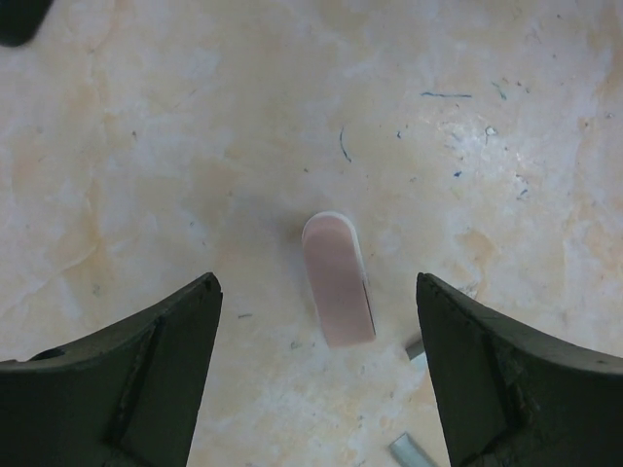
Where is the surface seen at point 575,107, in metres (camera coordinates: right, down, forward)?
(0.126, -0.062, 0.183)

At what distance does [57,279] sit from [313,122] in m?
0.163

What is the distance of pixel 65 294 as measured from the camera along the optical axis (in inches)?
8.17

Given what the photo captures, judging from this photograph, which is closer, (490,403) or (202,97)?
(490,403)

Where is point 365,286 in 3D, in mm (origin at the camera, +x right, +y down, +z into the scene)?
(25, 27, 197)

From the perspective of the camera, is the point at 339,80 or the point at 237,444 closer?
the point at 339,80

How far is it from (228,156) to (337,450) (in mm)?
172

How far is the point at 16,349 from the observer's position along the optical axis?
0.700ft

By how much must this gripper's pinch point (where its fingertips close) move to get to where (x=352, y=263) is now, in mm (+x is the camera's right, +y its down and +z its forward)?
(17, -5, 40)

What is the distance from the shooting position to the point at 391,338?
20.2 centimetres

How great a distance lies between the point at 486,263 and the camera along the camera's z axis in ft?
0.638

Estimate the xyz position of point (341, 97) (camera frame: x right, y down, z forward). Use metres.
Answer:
(0.012, -0.067, 0.188)

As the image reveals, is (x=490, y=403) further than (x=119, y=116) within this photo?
No

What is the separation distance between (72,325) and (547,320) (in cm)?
25.7

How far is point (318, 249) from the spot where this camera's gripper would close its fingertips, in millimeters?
41

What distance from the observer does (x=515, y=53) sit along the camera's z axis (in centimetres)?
18.1

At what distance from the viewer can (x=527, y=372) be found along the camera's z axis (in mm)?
69

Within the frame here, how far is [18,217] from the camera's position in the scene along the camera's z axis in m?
0.203

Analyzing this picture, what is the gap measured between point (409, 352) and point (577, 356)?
5.43 inches

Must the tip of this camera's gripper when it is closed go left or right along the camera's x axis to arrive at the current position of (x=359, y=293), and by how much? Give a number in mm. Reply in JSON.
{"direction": "right", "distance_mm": 21}

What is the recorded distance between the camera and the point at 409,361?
20.3 centimetres

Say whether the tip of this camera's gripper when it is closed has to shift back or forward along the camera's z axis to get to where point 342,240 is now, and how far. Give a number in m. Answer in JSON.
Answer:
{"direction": "forward", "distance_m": 0.038}

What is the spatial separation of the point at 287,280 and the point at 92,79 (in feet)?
0.471

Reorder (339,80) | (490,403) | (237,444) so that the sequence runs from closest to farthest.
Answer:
(490,403) < (339,80) < (237,444)

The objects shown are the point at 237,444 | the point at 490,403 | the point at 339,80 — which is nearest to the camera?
the point at 490,403

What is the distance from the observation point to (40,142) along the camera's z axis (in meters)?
0.198

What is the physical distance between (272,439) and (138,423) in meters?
0.150
